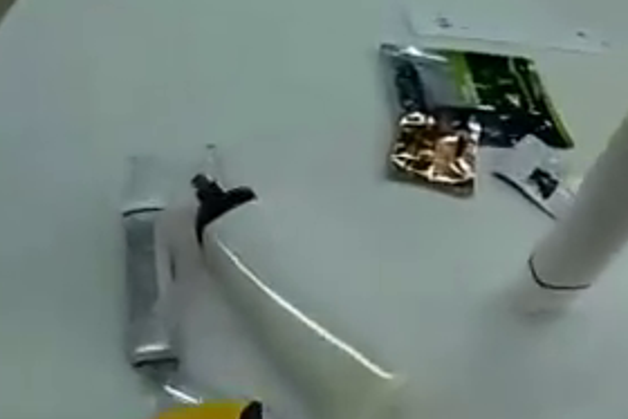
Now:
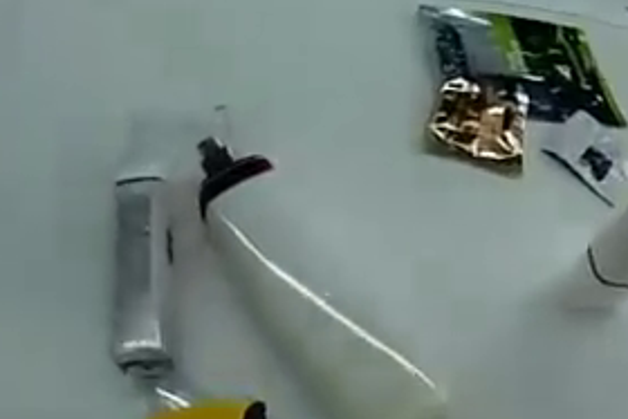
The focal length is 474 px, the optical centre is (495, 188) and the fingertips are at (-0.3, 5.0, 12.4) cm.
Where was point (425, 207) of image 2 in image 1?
[388, 227]
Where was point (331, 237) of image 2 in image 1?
[309, 256]
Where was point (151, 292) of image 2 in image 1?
[158, 304]
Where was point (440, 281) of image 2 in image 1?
[406, 290]
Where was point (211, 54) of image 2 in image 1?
[197, 97]
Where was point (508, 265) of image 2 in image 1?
[462, 275]
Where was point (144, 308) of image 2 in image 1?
[153, 317]
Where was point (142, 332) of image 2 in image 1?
[152, 337]
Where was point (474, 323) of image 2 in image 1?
[436, 326]
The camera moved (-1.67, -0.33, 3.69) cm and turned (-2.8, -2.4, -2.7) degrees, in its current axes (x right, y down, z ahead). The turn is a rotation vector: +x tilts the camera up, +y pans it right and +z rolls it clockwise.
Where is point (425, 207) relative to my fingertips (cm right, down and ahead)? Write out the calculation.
In image 1: (388, 227)
Lens distortion: too large to triangulate
Depth ≈ 25.0 cm
Right of the camera = (x − centre x) × depth / focal length = (425 − 495) × 25.0 / 474 = -3.7 cm
Down from the camera = (y − centre y) × depth / focal length = (207 − 188) × 25.0 / 474 = 1.0 cm
From the fingertips = (right, down, depth) − fingertips = (-3.7, 1.0, 25.0) − (-0.3, 5.0, 12.4) = (-3.4, -4.0, 12.6) cm
Between the fingers? no
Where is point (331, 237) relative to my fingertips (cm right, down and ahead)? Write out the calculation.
In image 1: (309, 256)
Lens distortion: too large to triangulate
Depth ≈ 21.8 cm
Right of the camera ≈ -7.9 cm
Down from the camera ≈ 2.4 cm
From the fingertips = (right, down, depth) − fingertips = (-7.9, 2.4, 21.8) − (-0.3, 5.0, 12.4) = (-7.6, -2.6, 9.4) cm
Between the fingers? no
